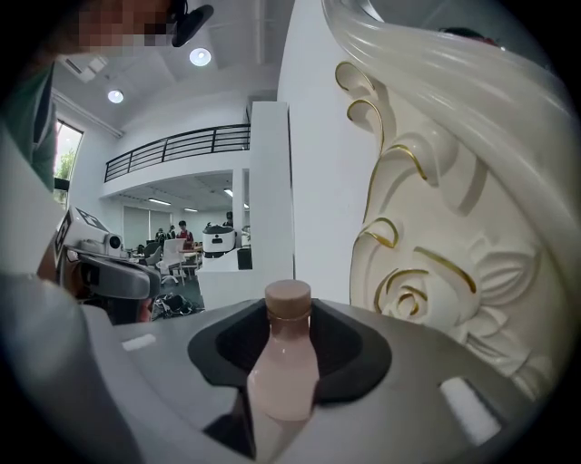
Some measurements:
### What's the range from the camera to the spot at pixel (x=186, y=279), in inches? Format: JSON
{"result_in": 87.1}

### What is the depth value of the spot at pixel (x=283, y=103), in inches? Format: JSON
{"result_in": 28.8}

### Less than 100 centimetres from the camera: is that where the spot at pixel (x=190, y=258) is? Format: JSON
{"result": false}

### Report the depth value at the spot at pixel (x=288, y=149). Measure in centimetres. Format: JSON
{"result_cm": 74.8}

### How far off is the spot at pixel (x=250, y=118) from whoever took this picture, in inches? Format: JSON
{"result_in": 128.6}

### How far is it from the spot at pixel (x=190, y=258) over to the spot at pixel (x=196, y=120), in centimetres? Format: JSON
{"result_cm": 357.3}

